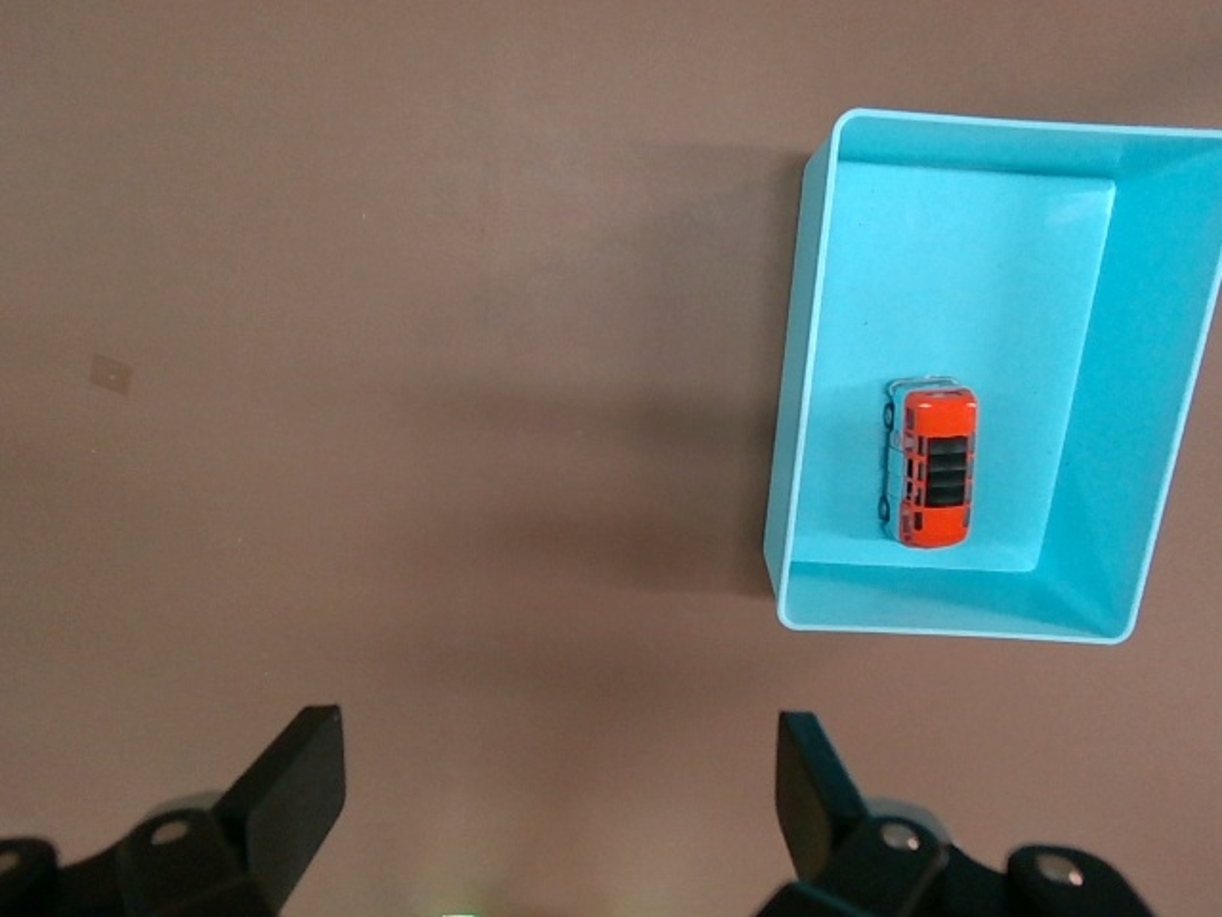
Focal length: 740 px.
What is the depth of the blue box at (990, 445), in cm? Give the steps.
Physical size: about 31.6 cm
Edges: (979, 637), (1009, 120)
Size in pixels = sqrt((1009 - 979)^2 + (637 - 120)^2) = 518 px
Depth = focal length * physical size / size in pixels = 740 * 31.6 / 518 = 45.1 cm
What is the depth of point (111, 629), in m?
0.591
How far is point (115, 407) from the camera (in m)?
0.549
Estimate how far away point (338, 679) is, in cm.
60.2
